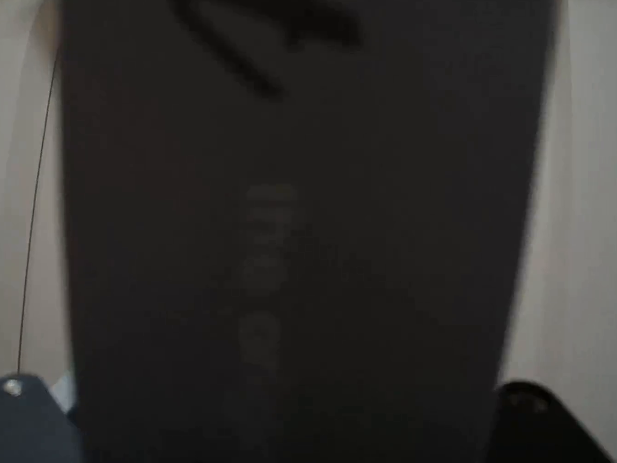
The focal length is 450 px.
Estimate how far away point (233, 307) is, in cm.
5.3
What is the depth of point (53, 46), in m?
2.034
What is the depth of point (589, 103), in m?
1.120
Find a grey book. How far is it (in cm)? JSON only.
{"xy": [312, 111], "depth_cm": 5.2}
